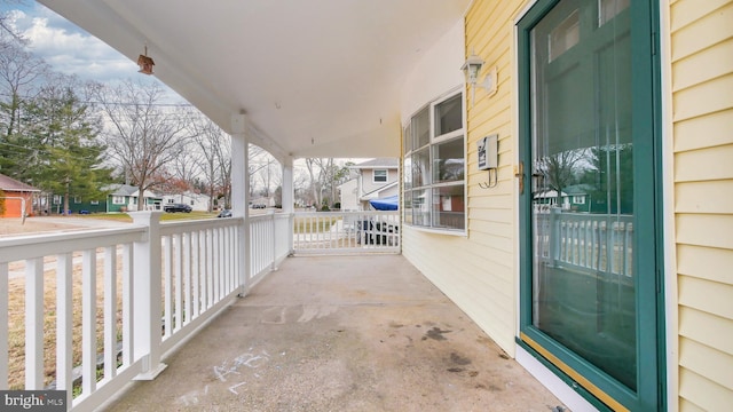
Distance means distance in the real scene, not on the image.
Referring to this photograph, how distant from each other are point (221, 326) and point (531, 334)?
2.61 meters

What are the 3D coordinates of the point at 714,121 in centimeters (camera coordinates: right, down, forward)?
(117, -28, 105)

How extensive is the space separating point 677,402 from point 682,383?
0.26 ft

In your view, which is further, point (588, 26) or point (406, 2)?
point (406, 2)

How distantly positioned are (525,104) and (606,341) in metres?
1.49

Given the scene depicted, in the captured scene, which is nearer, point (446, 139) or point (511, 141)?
point (511, 141)

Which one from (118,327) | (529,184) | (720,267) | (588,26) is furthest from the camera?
(118,327)

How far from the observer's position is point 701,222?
3.56ft

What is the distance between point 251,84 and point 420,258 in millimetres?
3577

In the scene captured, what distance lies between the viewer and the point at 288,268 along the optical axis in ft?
18.6

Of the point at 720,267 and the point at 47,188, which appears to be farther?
the point at 47,188

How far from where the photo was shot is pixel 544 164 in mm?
1984

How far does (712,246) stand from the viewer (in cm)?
106

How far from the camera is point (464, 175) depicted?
10.3 feet

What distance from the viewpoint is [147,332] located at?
6.80 ft

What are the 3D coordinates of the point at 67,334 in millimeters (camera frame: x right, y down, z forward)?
(-1470, 633, 1528)

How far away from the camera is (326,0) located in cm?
230

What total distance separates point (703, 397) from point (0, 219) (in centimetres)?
266

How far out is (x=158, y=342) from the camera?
84.7 inches

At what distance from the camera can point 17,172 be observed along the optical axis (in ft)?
4.32

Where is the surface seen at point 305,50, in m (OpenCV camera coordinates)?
(-0.57, -1.45, 2.92)

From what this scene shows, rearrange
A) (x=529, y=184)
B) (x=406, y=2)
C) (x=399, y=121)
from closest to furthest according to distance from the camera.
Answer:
(x=529, y=184), (x=406, y=2), (x=399, y=121)

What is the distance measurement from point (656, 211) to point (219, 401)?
7.72ft
